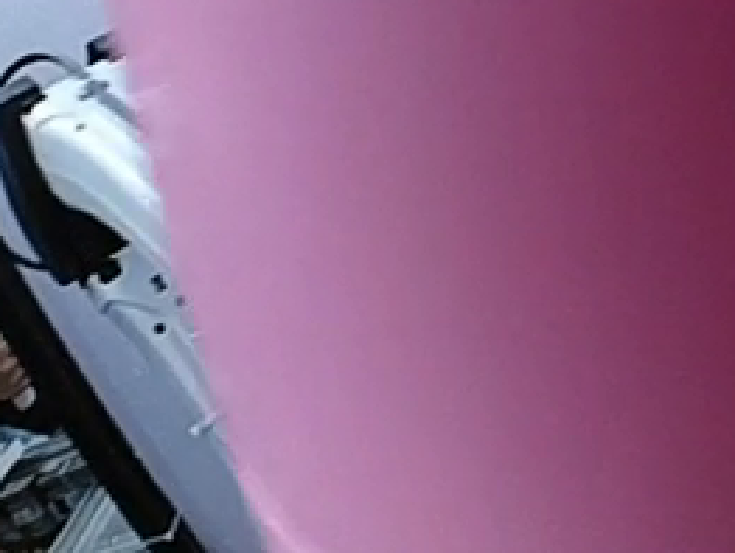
Which is farther from the spot the photo was taken from, the point at <35, 545> or the point at <147, 487>?
The point at <35, 545>
Which is farther from the spot the photo was taken from, the point at <152, 228> or the point at <108, 259>?
The point at <108, 259>
Measure how far the point at <152, 228> and the point at <108, 259> are from each other. A rough figure will do.
11 cm
